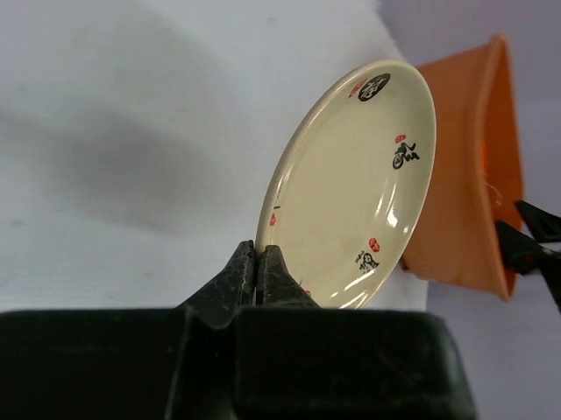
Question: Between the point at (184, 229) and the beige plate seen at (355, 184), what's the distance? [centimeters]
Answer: A straight line from the point at (184, 229) to the beige plate seen at (355, 184) would be 15.9 centimeters long.

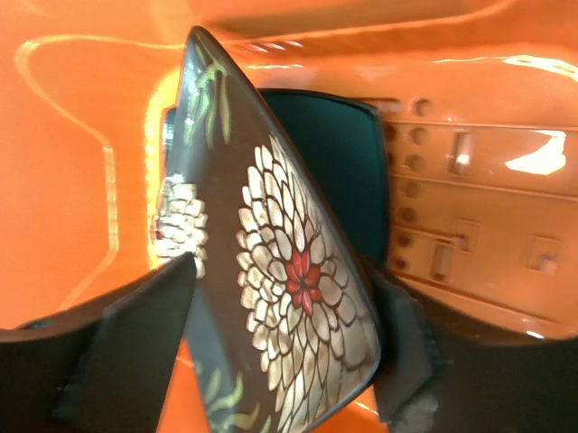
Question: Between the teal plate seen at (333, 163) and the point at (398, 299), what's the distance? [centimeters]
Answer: A straight line from the teal plate seen at (333, 163) to the point at (398, 299) would be 13.0 centimeters long.

